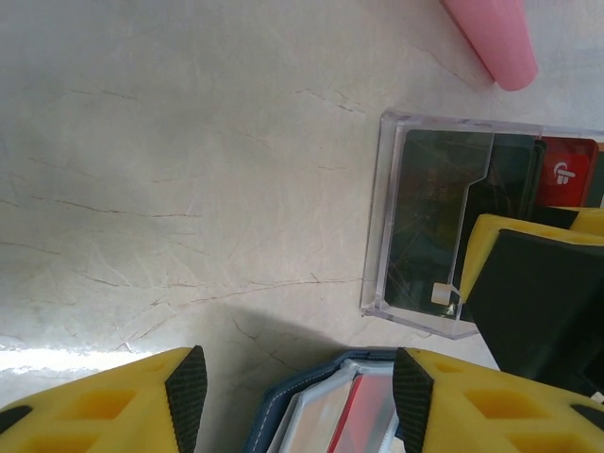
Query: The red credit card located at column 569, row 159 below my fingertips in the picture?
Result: no
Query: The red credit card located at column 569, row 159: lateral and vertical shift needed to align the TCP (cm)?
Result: 12.9 right, 2.5 up
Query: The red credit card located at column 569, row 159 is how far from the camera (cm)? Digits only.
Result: 17.4
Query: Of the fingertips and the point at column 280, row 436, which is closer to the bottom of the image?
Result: the point at column 280, row 436
